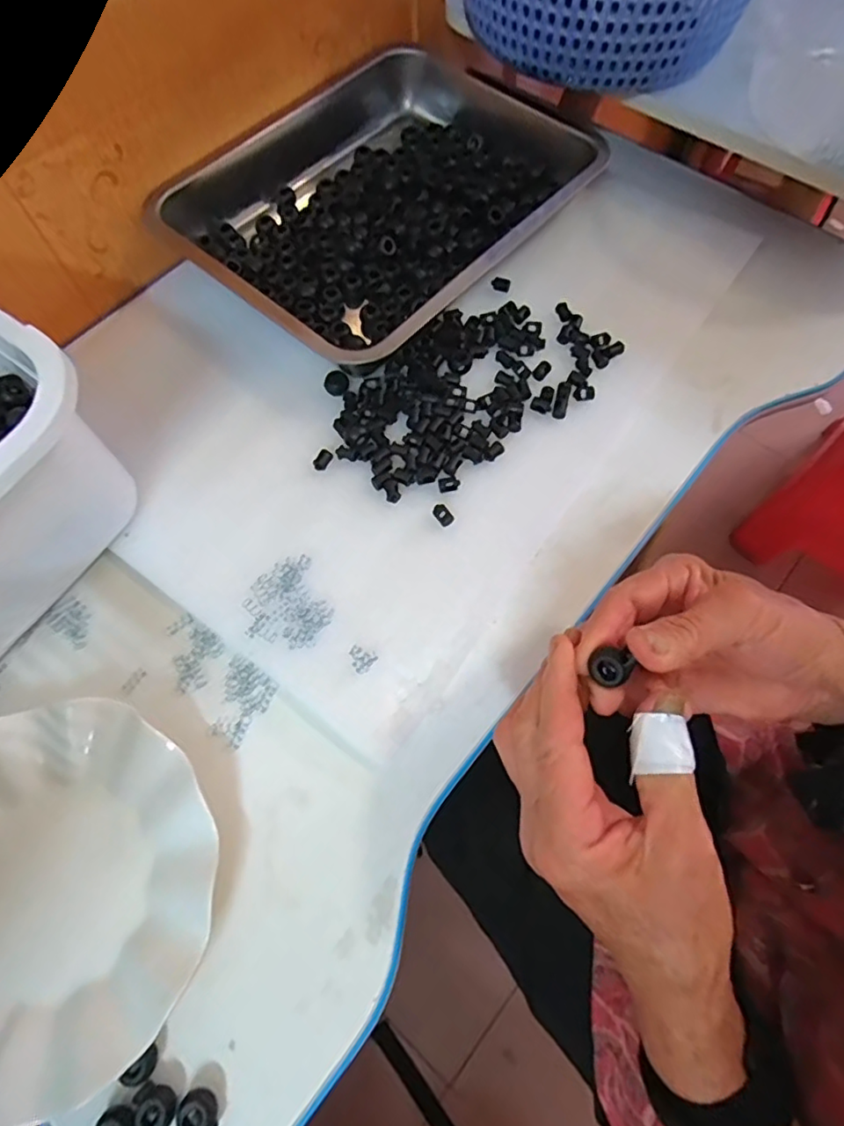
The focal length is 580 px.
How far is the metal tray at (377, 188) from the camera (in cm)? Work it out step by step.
Opposite edges: (147, 218), (606, 148)
Actual span: about 37.7 cm
Span in the image = sqrt((606 - 147)^2 + (218 - 148)^2) = 464 px
Distance from the camera = focal length * actual span / span in the image = 580 * 37.7 / 464 = 47.1 cm
